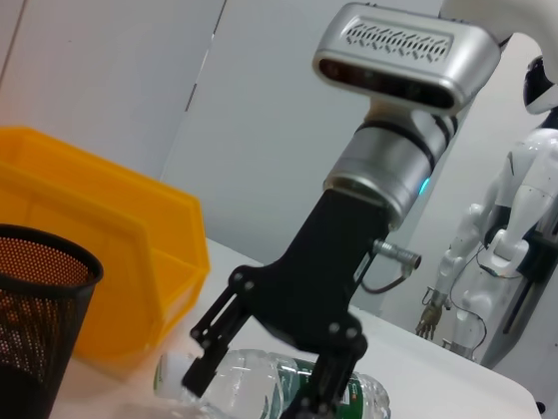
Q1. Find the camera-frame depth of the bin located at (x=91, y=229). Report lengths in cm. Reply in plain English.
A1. Looking through the camera, the bin located at (x=91, y=229) is about 44.0 centimeters away.

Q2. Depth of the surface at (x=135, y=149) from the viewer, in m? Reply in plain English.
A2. The range from the camera to the surface at (x=135, y=149) is 0.829 meters.

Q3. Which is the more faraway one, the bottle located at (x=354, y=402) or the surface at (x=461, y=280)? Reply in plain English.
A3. Of the bottle located at (x=354, y=402) and the surface at (x=461, y=280), the more distant from the viewpoint is the surface at (x=461, y=280).

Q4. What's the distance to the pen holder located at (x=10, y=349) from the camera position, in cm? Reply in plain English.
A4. The distance from the camera to the pen holder located at (x=10, y=349) is 33.3 centimeters.

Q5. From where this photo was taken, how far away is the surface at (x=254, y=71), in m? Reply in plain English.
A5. The distance between the lens and the surface at (x=254, y=71) is 0.907 meters.

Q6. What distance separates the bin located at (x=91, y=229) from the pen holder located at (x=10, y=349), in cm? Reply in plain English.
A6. The bin located at (x=91, y=229) and the pen holder located at (x=10, y=349) are 12.4 centimeters apart.

